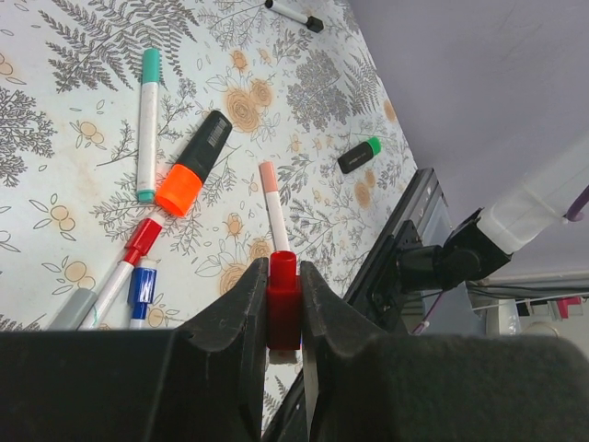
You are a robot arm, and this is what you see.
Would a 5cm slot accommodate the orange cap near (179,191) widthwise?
Yes
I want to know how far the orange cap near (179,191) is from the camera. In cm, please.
26.2cm
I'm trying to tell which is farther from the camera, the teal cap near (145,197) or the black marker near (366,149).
The black marker
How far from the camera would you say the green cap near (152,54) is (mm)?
277mm
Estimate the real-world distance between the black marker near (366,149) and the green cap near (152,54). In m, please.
0.312m
